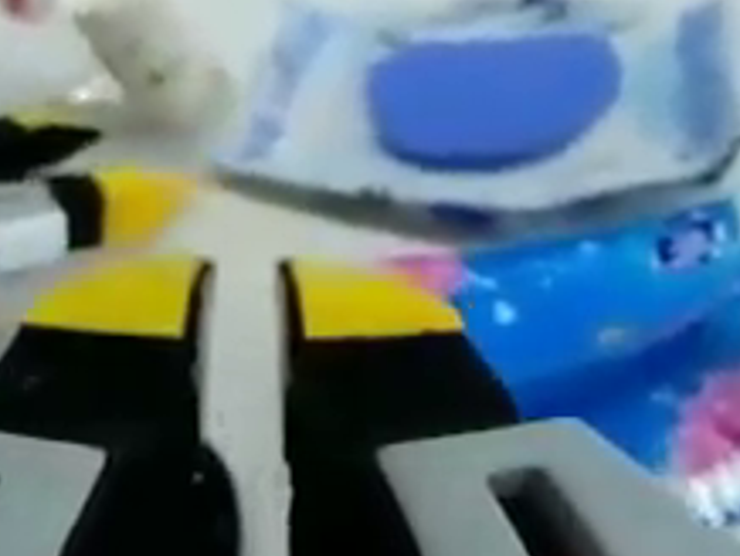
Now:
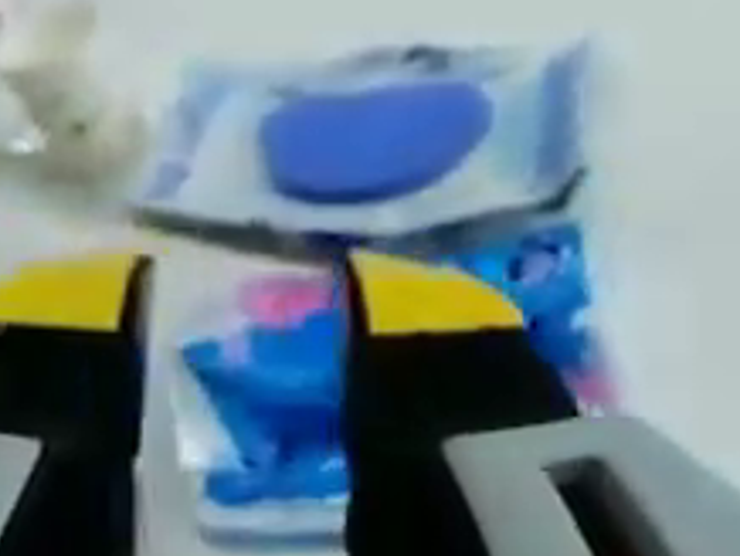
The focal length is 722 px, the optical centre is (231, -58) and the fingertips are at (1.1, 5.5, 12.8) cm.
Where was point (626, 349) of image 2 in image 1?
out of view
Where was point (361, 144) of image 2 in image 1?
[480, 102]
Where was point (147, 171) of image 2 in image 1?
[238, 127]
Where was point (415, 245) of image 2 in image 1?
[550, 223]
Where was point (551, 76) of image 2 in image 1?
[686, 33]
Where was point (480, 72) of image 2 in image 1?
[602, 26]
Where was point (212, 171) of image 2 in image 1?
[311, 129]
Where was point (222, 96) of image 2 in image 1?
[320, 42]
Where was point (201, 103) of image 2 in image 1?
[298, 50]
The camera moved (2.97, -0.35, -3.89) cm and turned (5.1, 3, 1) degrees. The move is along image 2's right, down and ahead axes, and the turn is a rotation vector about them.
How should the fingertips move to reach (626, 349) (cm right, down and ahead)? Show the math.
In image 1: out of view, so can't triangulate
Depth by eye ≈ 17.5 cm
Right of the camera ≈ 12.4 cm
Down from the camera ≈ 12.8 cm
Offset = (right, down, depth) − fingertips = (12.4, 12.8, 17.5) − (1.1, 5.5, 12.8) = (11.3, 7.3, 4.7) cm
Between the fingers? no
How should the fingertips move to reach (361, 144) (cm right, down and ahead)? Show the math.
In image 1: (480, 102)
Lens distortion: too large to triangulate
Depth by eye ≈ 30.6 cm
Right of the camera ≈ 5.7 cm
Down from the camera ≈ 8.9 cm
Offset = (right, down, depth) − fingertips = (5.7, 8.9, 30.6) − (1.1, 5.5, 12.8) = (4.6, 3.4, 17.8) cm
Between the fingers? no
